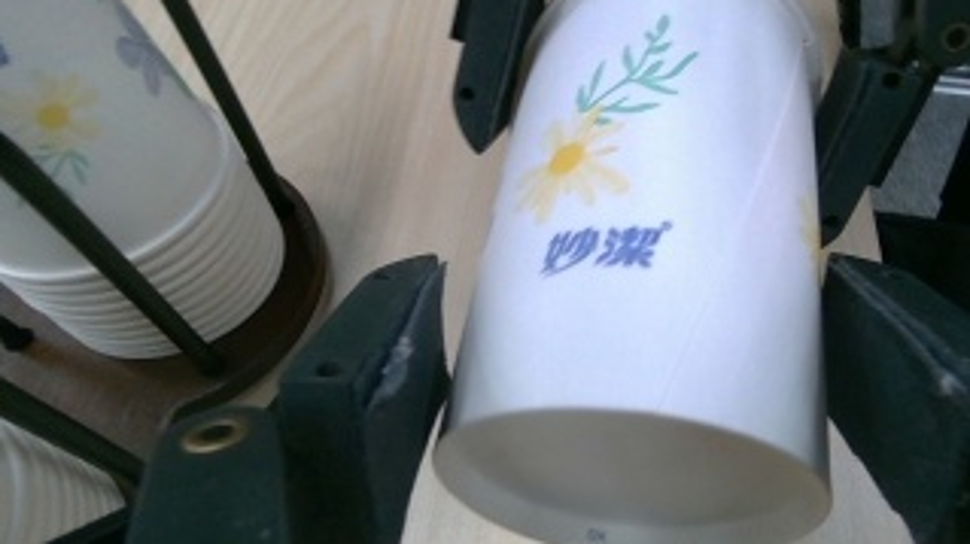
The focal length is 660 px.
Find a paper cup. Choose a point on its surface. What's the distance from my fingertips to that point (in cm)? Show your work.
Where the fingertips would meet: pixel (625, 302), depth ≈ 11.4 cm
Paper cup: pixel (633, 445), depth ≈ 7.0 cm
Ahead = object depth − fingertip depth = 7.0 − 11.4 = -4.4 cm
Right of the fingertips ≈ -0.3 cm
Down from the fingertips ≈ 1.2 cm
Total distance = √(ahead² + right² + down²) = √((-4.4)² + (-0.3)² + 1.2²) = 4.6 cm
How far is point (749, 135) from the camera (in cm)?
8.1
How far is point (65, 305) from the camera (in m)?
0.18
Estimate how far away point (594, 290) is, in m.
0.07
